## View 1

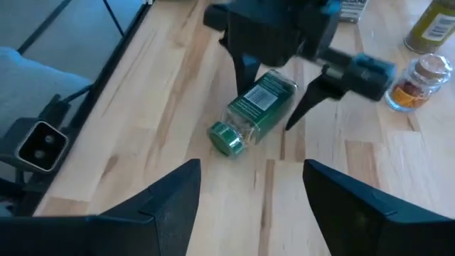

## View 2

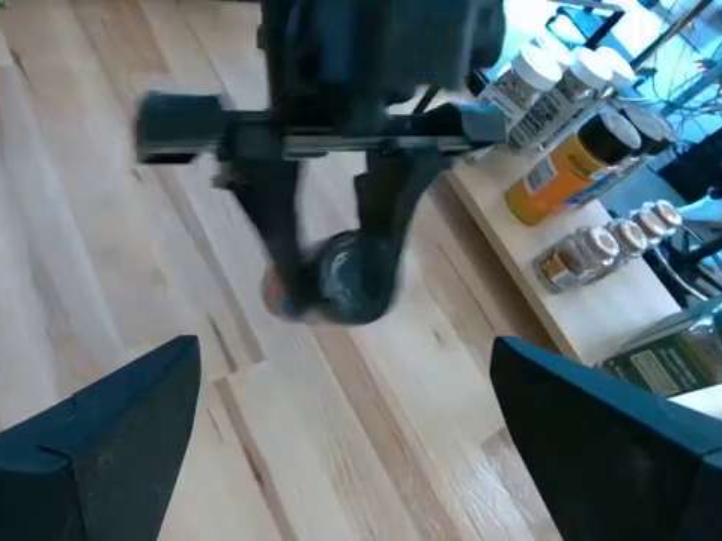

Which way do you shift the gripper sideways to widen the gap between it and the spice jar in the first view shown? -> left
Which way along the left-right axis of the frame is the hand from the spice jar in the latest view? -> left
